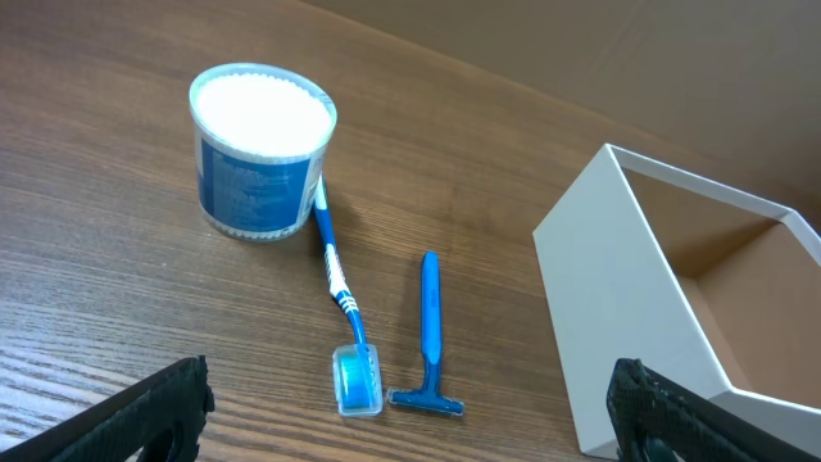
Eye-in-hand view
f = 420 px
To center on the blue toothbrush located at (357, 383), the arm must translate left.
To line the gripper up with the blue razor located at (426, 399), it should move 0.9 cm to the right and 11.3 cm down.
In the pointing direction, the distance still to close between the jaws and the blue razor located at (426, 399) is 9.6 cm.
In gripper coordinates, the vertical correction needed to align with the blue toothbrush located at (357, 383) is 9.9 cm down.
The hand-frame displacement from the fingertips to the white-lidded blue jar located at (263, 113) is 8.3 cm to the left, 2.9 cm up and 16.8 cm forward.
